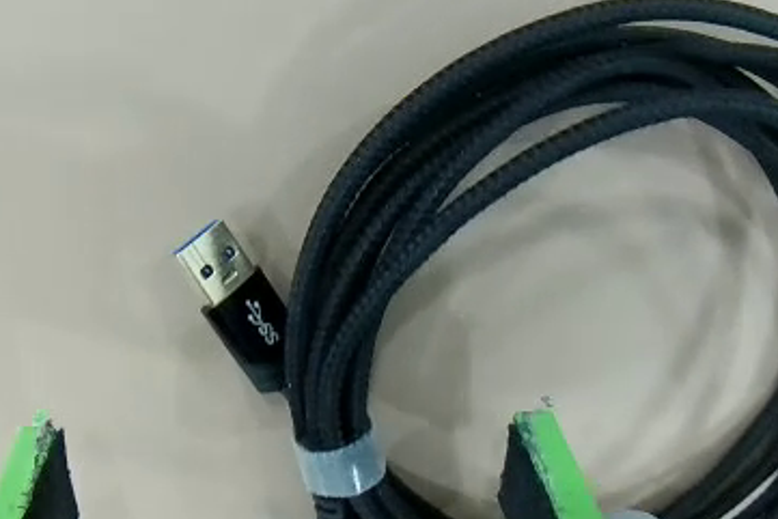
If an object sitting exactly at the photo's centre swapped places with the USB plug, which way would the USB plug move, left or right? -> right
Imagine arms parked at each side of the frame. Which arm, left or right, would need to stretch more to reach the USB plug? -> right
